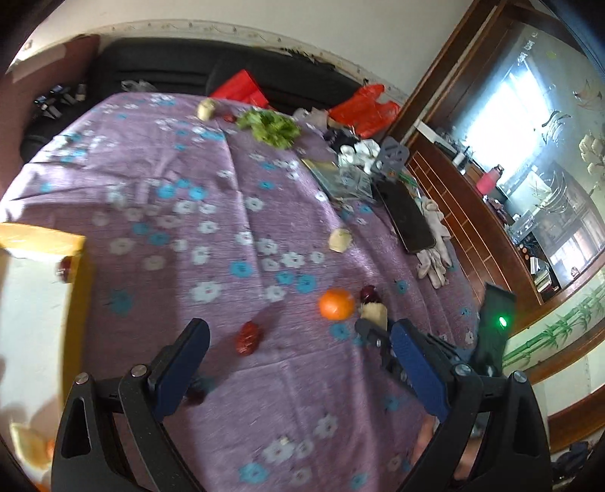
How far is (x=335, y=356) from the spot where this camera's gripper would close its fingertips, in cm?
11.1

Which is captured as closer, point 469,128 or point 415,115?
point 469,128

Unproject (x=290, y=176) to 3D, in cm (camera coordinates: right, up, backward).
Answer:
(-1.8, 12.8, -36.5)

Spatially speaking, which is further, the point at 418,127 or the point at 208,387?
the point at 418,127

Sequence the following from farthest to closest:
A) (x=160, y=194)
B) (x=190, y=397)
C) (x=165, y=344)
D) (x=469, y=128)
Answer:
(x=469, y=128) → (x=160, y=194) → (x=165, y=344) → (x=190, y=397)

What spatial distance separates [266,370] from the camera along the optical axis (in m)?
0.181

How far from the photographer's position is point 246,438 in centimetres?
13.7

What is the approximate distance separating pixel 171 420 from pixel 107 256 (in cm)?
16.3

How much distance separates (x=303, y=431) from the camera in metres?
0.157

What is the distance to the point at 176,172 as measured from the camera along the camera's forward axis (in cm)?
26.9

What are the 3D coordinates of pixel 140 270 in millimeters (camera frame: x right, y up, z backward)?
(-152, -15, -181)

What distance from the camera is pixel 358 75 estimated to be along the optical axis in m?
1.213

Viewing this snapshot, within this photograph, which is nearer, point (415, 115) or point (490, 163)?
point (490, 163)

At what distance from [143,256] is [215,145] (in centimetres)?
23.6

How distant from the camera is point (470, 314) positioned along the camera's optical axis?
330 millimetres

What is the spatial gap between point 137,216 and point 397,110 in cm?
120.4

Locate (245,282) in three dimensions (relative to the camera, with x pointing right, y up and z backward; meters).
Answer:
(-0.055, -0.027, -0.222)

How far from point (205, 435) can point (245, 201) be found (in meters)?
0.258

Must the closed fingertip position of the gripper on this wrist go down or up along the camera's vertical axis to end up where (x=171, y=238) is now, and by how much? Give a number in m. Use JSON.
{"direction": "up", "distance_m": 0.051}

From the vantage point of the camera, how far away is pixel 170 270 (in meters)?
0.196

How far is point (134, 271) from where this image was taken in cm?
17.8

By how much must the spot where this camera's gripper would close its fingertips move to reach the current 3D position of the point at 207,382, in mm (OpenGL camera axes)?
(-74, -67, -24)

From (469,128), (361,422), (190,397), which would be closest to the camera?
(190,397)

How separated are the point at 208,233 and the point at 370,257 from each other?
209 millimetres

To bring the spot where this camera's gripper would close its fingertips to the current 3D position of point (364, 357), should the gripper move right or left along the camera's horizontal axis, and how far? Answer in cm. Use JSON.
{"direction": "right", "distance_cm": 6.7}

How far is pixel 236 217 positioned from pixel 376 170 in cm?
26.8

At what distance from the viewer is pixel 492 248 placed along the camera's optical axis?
2.343ft
